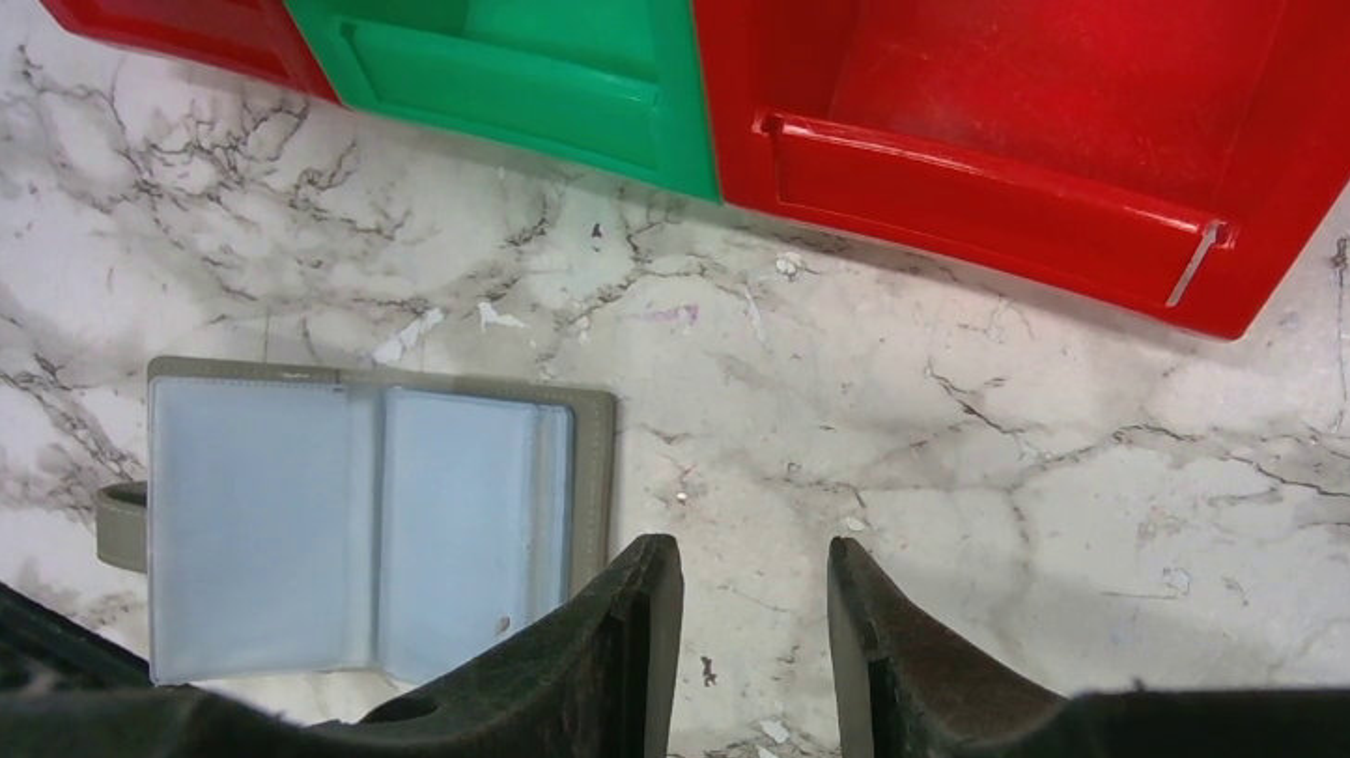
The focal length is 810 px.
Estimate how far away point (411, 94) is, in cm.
21.4
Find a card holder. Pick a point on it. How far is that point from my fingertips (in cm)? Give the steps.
Where the fingertips would meet: at (751, 555), depth ≈ 14.9 cm
Card holder: at (357, 525), depth ≈ 26.3 cm
Ahead = object depth − fingertip depth = 26.3 − 14.9 = 11.4 cm
Right of the fingertips ≈ -13.3 cm
Down from the fingertips ≈ 0.5 cm
Distance = √(ahead² + right² + down²) = √(11.4² + (-13.3)² + 0.5²) = 17.5 cm
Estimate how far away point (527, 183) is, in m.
0.248
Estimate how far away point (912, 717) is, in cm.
6.8
